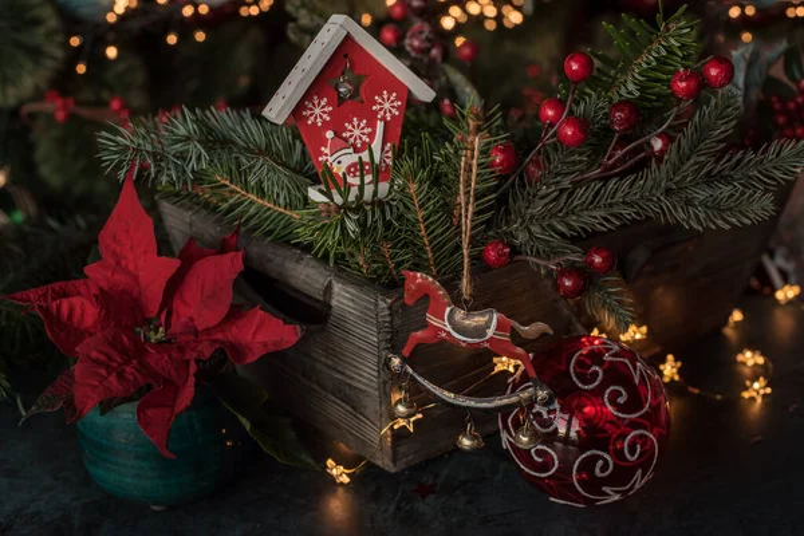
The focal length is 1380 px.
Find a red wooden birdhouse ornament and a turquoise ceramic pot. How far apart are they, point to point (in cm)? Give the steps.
Red wooden birdhouse ornament: at (347, 109), depth ≈ 69.9 cm
Turquoise ceramic pot: at (146, 462), depth ≈ 68.9 cm
Difference across the image ≈ 20.4 cm
Depth difference = 69.9 - 68.9 = 1.0 cm
Total distance = sqrt(difference across the image^2 + depth difference^2) = sqrt(20.4^2 + 1.0^2) = 20.4 cm
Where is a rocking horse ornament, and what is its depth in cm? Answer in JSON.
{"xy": [472, 332], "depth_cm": 66.2}
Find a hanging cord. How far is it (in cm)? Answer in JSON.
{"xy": [469, 203], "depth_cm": 65.9}
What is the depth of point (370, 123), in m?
0.704
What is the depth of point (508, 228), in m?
0.709
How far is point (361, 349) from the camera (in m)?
0.699
